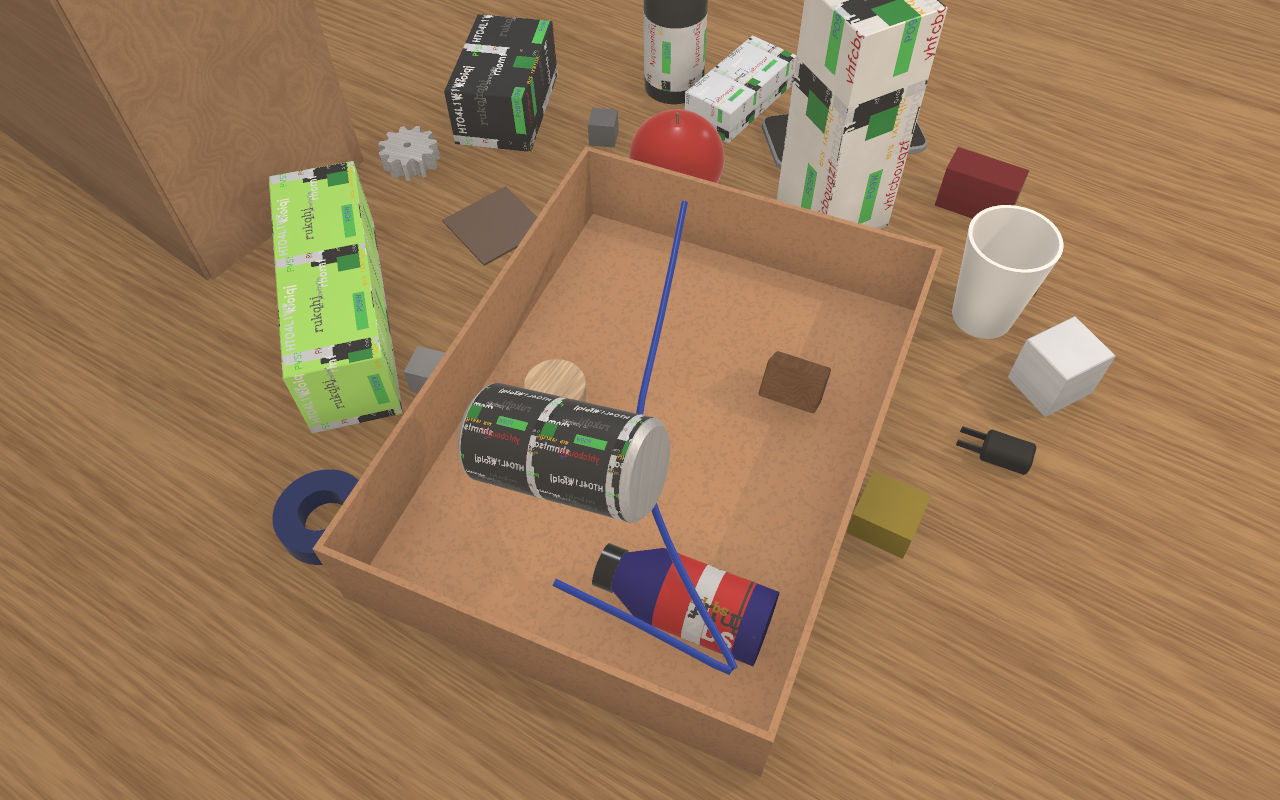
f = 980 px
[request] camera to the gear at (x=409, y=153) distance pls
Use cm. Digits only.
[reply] 89.2
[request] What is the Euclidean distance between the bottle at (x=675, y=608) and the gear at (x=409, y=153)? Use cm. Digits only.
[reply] 51.0
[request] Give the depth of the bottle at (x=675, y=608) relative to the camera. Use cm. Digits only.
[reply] 60.9
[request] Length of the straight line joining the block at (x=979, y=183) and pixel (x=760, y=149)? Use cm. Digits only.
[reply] 20.2
